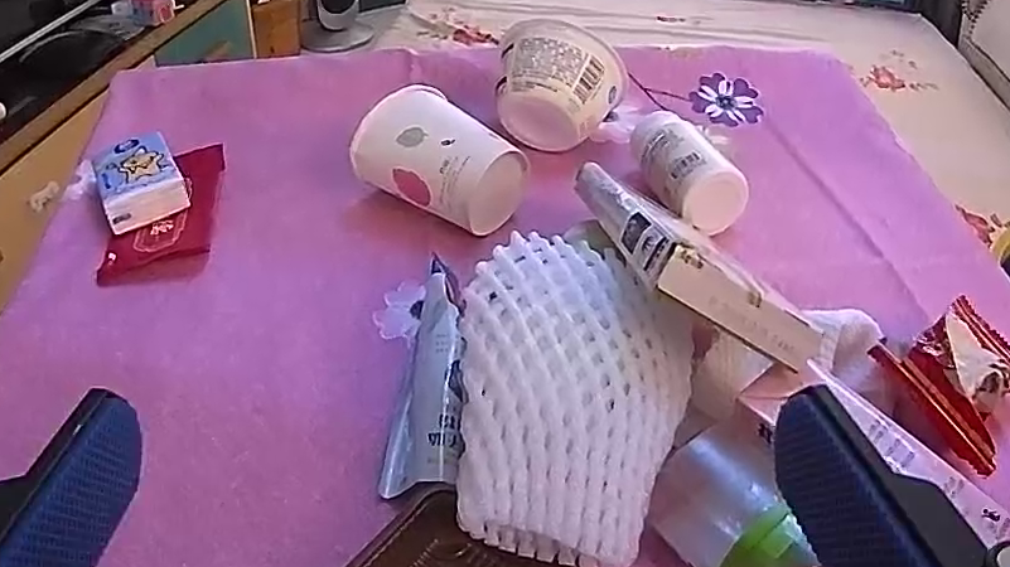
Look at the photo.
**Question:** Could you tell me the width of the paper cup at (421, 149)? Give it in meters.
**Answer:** 0.064

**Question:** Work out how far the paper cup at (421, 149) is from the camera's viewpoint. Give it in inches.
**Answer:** 17.7

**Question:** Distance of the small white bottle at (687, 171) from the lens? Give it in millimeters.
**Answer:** 435

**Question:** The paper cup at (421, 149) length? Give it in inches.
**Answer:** 4.1

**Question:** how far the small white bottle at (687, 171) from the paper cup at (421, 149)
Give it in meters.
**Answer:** 0.155

